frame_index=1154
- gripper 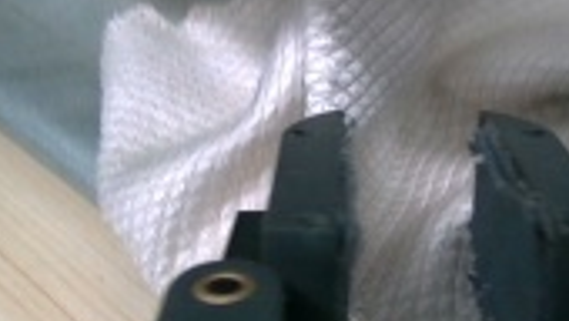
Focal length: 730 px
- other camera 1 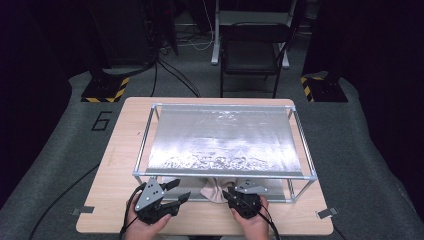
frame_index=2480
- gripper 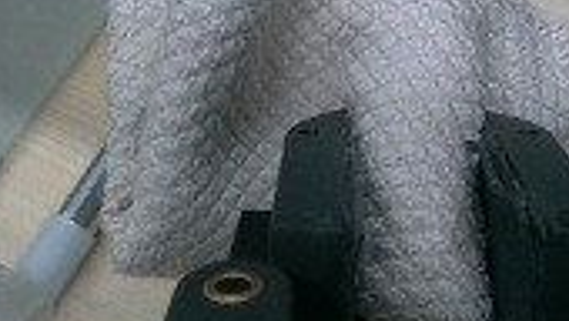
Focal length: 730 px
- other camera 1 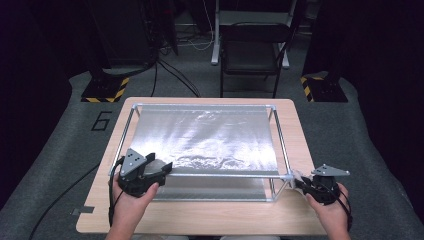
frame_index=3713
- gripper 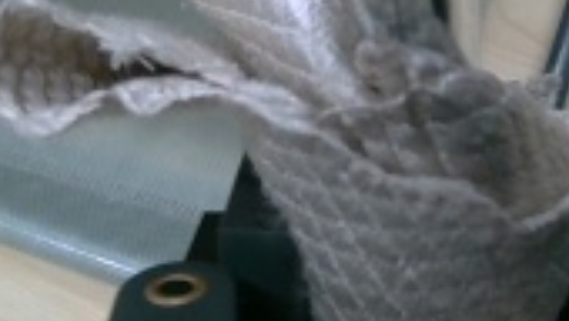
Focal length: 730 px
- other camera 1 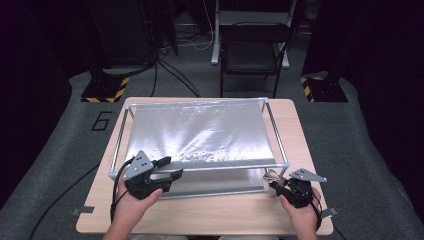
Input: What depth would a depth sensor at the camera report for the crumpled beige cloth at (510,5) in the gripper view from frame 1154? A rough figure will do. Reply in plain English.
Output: Around 156 mm.
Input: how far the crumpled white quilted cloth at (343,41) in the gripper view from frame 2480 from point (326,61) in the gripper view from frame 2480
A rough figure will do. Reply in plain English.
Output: Roughly 4 mm.
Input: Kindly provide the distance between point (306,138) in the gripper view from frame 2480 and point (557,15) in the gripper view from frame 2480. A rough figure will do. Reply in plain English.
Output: Looks like 122 mm.
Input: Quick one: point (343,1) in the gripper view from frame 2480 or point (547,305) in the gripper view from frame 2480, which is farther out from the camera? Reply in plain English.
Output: I think point (343,1) in the gripper view from frame 2480.
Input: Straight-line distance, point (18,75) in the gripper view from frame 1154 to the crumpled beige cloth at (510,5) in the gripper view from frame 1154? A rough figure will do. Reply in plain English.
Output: About 119 mm, straight-line.
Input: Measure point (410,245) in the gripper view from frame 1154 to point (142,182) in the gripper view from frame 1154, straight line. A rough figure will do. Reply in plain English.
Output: That's roughly 47 mm.
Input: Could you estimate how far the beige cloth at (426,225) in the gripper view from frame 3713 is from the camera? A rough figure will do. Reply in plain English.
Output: That's 68 mm.
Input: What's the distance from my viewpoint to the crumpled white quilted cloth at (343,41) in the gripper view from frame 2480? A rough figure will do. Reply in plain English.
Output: Roughly 120 mm.
